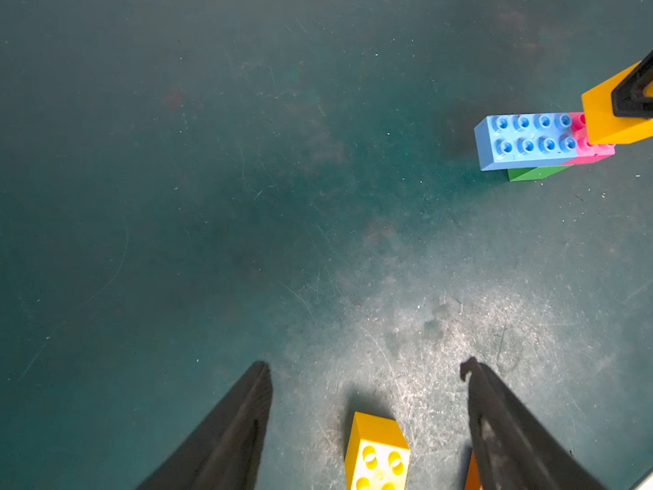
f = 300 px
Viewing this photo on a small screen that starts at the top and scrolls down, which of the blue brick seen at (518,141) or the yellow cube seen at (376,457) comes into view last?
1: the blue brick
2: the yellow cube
2
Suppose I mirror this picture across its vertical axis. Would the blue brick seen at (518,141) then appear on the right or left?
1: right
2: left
2
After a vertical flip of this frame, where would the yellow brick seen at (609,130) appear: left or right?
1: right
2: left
1
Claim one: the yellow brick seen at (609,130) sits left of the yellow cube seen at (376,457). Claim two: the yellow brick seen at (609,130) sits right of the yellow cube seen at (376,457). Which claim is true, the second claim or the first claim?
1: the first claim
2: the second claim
2
